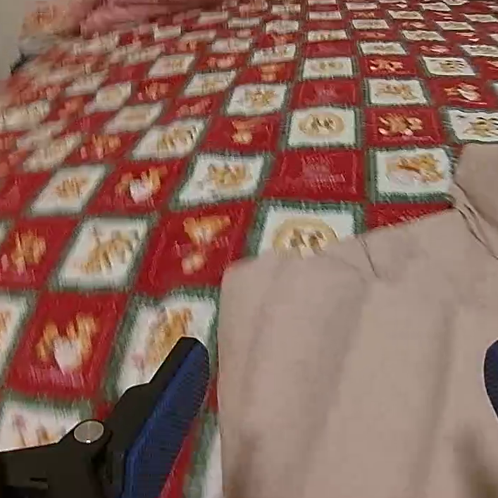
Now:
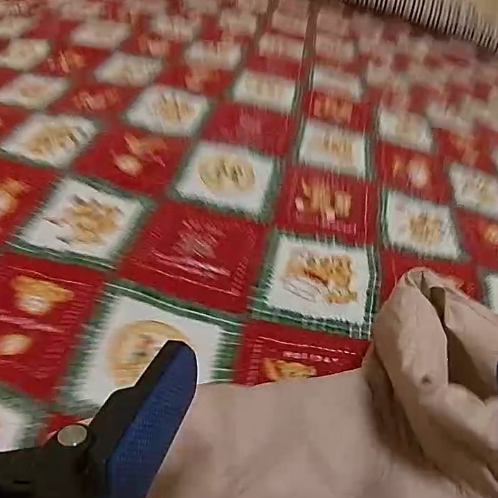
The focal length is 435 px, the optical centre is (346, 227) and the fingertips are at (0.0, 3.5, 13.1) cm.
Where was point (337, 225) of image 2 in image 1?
[415, 137]
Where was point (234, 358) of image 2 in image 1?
[366, 228]
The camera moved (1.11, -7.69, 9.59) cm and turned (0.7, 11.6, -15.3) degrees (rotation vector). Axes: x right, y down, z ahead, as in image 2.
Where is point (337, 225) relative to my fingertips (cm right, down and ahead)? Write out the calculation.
Same point in image 1: (415, 137)
Lens distortion: small
With the camera's turn undone = (415, 137) rotated by (-0.7, -11.6, 15.3) degrees = (347, 153)
Disparity in y = 153 - 225 = -72 px
Pixels from centre = 153 - 227 = -74 px
Depth = (focal length * move down - pixels from centre * move ahead) / disparity = (435 * (-7.69) - (-74) * 9.59) / (-72) = (-3345.15 - (-709.66)) / (-72) = -2635.49 / (-72) = 36.6 cm
Right of the camera = (x - centre x) * depth / focal length = (337 - 346) * 36.6 / 435 = -0.8 cm
Down from the camera = (y - centre y) * depth / focal length = (225 - 227) * 36.6 / 435 = -0.2 cm
From the fingertips = (right, down, depth) - fingertips = (-0.8, -0.2, 36.6) - (0.0, 3.5, 13.1) = (-0.8, -3.7, 23.5) cm
Between the fingers? no
